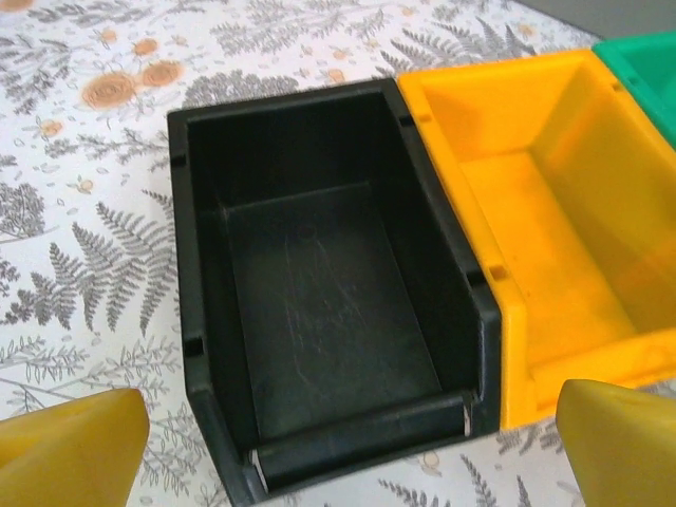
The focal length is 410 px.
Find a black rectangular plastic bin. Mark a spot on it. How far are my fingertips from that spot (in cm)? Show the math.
Where the fingertips would meet: at (349, 404), depth ≈ 9.4 cm
Black rectangular plastic bin: at (341, 314), depth ≈ 23.6 cm
Forward = object depth - fingertip depth = 23.6 - 9.4 = 14.2 cm
Right of the fingertips ≈ -0.2 cm
Down from the fingertips ≈ 0.0 cm
Straight-line distance = √(forward² + right² + down²) = √(14.2² + (-0.2)² + 0.0²) = 14.2 cm
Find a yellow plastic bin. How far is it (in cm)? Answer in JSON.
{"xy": [557, 171], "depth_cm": 27.1}
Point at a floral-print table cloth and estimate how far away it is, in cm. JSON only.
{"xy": [95, 71], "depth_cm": 33.2}
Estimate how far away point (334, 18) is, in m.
0.370
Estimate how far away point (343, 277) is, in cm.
24.7
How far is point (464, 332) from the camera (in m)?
0.174
